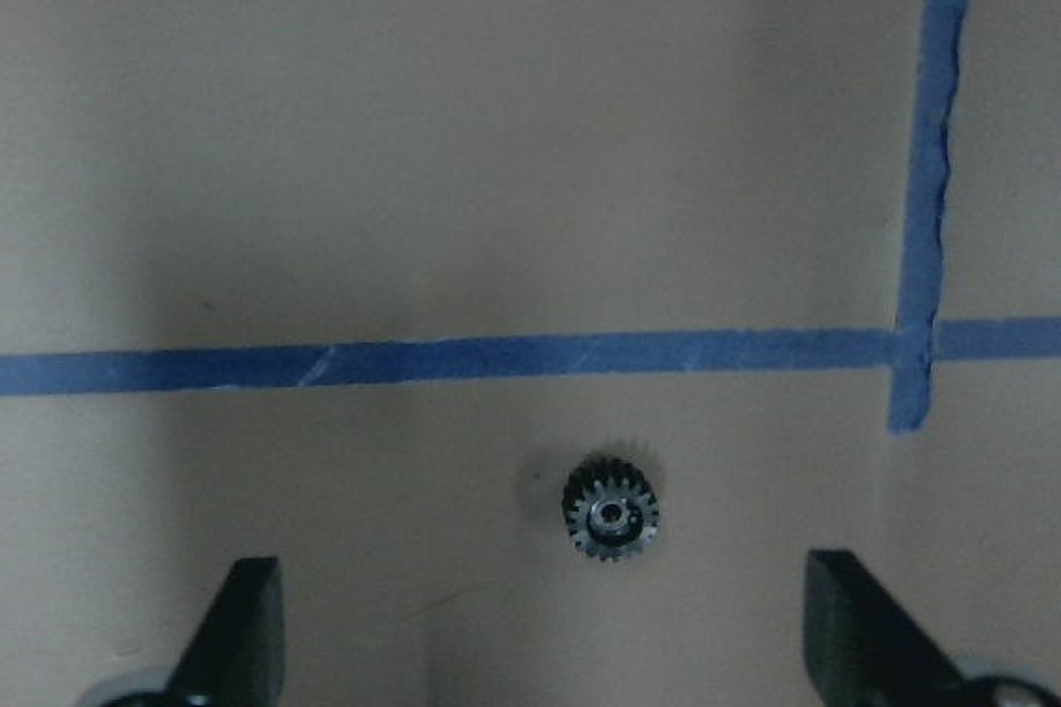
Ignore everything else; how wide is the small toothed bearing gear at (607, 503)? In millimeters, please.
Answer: It's about 22 millimeters across.
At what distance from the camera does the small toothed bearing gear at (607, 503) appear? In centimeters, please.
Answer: It's roughly 20.2 centimeters from the lens.
